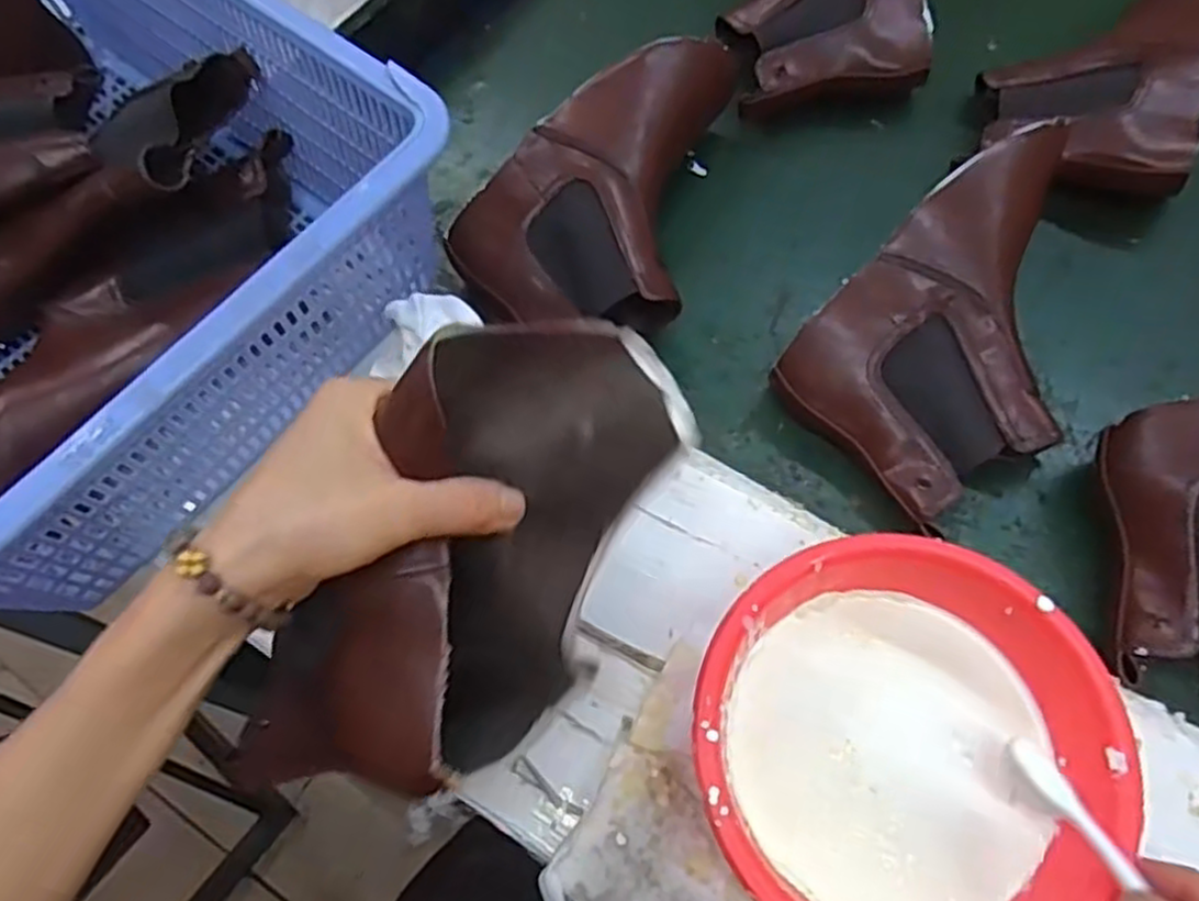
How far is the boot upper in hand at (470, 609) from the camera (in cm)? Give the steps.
Edge pixels: (590, 320), (358, 778)
Real span ≈ 22.4 cm
Span in pixels = √((590 - 358)² + (778 - 320)²) = 513 px
Focal length ≈ 800 px
Distance from the camera = focal length × real span / span in pixels = 800 × 22.4 / 513 = 34.9 cm
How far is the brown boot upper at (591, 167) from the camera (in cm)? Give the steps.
Edge pixels: (650, 41), (650, 334)
Real span ≈ 21.8 cm
Span in pixels = 334 - 41 = 293 px
Distance from the camera = focal length × real span / span in pixels = 800 × 21.8 / 293 = 59.5 cm
